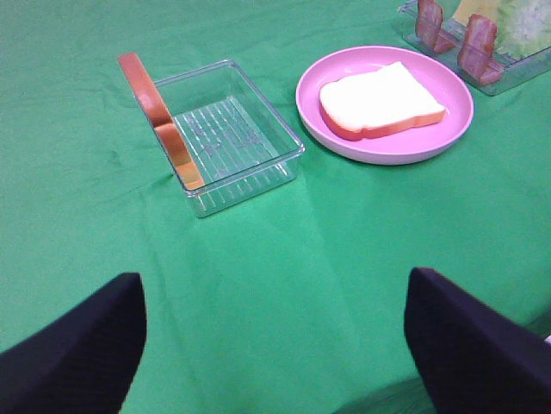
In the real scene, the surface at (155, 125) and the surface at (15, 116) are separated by 29.1 centimeters, point to point.
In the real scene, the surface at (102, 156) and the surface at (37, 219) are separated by 10.1 centimeters, point to point.
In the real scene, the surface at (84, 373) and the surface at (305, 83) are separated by 50.1 centimeters, point to point.
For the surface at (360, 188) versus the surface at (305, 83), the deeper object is the surface at (305, 83).
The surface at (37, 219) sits 44.8 centimeters from the camera.
